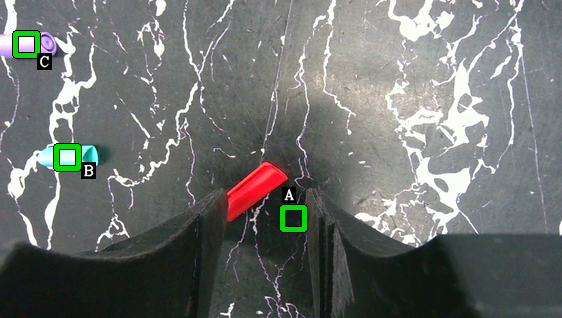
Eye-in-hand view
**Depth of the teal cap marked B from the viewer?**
Approximately 6.5 inches

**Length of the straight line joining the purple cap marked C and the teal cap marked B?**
Approximately 2.6 inches

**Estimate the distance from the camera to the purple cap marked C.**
Approximately 6.2 inches

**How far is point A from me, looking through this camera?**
Approximately 6.4 inches

